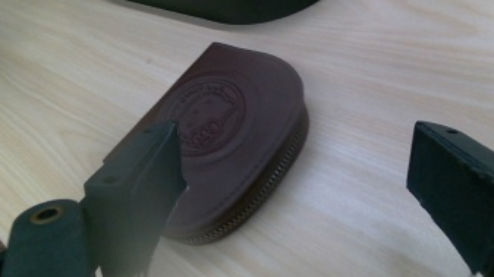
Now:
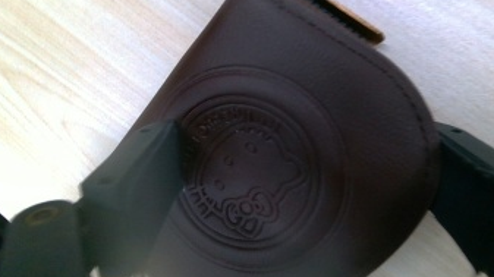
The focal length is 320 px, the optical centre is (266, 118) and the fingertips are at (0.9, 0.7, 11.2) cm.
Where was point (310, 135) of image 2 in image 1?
[239, 88]
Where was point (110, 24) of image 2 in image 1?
[140, 95]
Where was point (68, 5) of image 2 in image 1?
[118, 91]
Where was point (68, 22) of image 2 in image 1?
[115, 99]
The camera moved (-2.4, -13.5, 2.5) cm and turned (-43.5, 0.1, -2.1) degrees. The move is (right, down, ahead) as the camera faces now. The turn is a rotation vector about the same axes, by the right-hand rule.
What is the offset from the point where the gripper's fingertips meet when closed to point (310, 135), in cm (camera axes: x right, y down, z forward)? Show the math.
Match in image 1: (239, 88)
Lens distortion: small
Corrected for the turn = (239, 88) rotated by (43.5, -0.1, 2.1) degrees = (232, -250)
Disparity in y = -250 − 135 = -385 px
Pixels from centre = -250 − 118 = -368 px
Depth = (focal length × move down − pixels from centre × move ahead) / disparity = (320 × (-13.5) − (-368) × 2.5) / (-385) = (-4320 − (-920)) / (-385) = -3400 / (-385) = 8.8 cm
Right of the camera = (x − centre x) × depth / focal length = (310 − 266) × 8.8 / 320 = 1.2 cm
Down from the camera = (y − centre y) × depth / focal length = (135 − 118) × 8.8 / 320 = 0.5 cm
From the fingertips = (right, down, depth) − fingertips = (1.2, 0.5, 8.8) − (0.9, 0.7, 11.2) = (0.3, -0.2, -2.4) cm
Between the fingers? yes
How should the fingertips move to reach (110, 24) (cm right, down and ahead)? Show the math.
Match in image 1: (140, 95)
Lens distortion: small
Corrected for the turn = (140, 95) rotated by (43.5, -0.1, 2.1) degrees = (85, -242)
Disparity in y = -242 − 24 = -266 px
Pixels from centre = -242 − 118 = -360 px
Depth = (focal length × move down − pixels from centre × move ahead) / disparity = (320 × (-13.5) − (-360) × 2.5) / (-266) = (-4320 − (-900)) / (-266) = -3420 / (-266) = 12.9 cm
Right of the camera = (x − centre x) × depth / focal length = (110 − 266) × 12.9 / 320 = -6.3 cm
Down from the camera = (y − centre y) × depth / focal length = (24 − 118) × 12.9 / 320 = -3.8 cm
From the fingertips = (right, down, depth) − fingertips = (-6.3, -3.8, 12.9) − (0.9, 0.7, 11.2) = (-7.2, -4.5, 1.7) cm
Between the fingers? no
